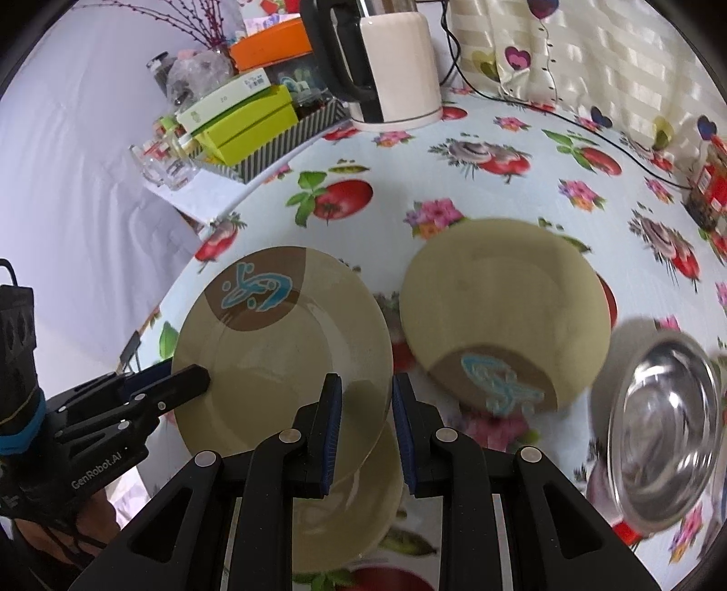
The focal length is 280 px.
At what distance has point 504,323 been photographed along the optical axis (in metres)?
0.165

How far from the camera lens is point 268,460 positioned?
64mm

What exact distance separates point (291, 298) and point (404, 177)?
195 millimetres

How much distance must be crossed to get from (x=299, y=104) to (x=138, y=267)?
2.891 feet

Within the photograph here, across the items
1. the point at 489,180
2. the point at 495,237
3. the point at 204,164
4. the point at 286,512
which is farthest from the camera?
the point at 204,164

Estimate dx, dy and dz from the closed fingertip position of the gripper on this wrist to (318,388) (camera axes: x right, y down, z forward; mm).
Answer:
(-23, 4, 8)

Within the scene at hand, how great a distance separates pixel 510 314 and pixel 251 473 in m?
0.170

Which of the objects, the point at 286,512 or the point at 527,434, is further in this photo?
the point at 527,434

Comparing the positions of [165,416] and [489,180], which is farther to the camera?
[489,180]

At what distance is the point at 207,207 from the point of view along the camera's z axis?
0.368m

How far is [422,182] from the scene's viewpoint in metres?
0.262

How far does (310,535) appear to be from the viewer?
12.8cm

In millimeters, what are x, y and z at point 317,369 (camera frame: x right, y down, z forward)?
(-23, 31, 141)

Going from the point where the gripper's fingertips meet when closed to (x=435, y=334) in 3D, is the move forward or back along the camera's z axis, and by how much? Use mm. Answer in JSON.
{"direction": "forward", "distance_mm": 37}

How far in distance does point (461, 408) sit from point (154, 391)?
18.1 centimetres

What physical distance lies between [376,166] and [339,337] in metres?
0.238

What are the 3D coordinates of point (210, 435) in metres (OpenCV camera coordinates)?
(-0.091, 0.075, 0.137)

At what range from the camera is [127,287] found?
792 millimetres

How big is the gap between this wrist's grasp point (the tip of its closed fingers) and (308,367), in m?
0.033

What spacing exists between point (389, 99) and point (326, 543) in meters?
0.454

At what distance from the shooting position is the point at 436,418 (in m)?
0.087

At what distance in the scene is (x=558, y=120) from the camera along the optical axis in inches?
11.38

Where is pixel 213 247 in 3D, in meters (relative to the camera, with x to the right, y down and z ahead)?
(-0.183, -0.075, 0.302)

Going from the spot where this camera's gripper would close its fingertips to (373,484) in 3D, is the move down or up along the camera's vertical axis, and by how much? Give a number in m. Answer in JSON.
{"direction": "down", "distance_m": 0.064}

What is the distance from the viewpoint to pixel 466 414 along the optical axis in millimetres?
152

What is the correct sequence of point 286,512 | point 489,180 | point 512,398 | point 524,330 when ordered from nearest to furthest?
point 286,512, point 512,398, point 524,330, point 489,180
